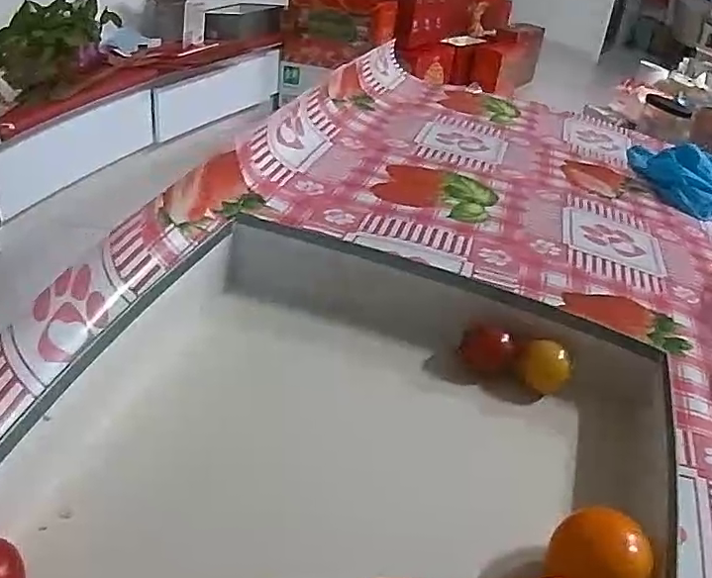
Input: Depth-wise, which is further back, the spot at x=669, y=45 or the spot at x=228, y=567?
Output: spot at x=669, y=45
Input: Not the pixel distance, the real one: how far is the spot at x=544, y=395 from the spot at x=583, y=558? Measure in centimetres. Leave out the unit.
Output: 10.5
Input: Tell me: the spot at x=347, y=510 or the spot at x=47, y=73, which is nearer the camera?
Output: spot at x=347, y=510
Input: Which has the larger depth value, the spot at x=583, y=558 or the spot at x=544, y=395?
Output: spot at x=544, y=395
